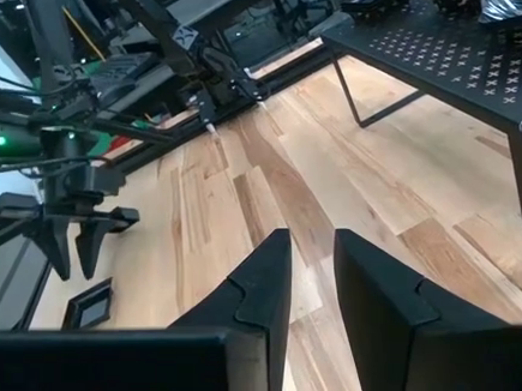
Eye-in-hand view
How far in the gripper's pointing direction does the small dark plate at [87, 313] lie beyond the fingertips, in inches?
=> 10.8 inches along the approach axis.
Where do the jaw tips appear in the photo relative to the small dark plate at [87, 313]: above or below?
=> In the photo, the jaw tips are above the small dark plate at [87, 313].
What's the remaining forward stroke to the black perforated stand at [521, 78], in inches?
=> Still 5.6 inches.
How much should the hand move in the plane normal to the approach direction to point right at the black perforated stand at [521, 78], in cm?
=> It's 13.4 centimetres right and 2.9 centimetres up in the gripper's frame.
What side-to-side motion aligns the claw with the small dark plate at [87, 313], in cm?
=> Something like 24.1 centimetres left.
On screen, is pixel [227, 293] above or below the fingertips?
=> In the 2D image, pixel [227, 293] is below the fingertips.
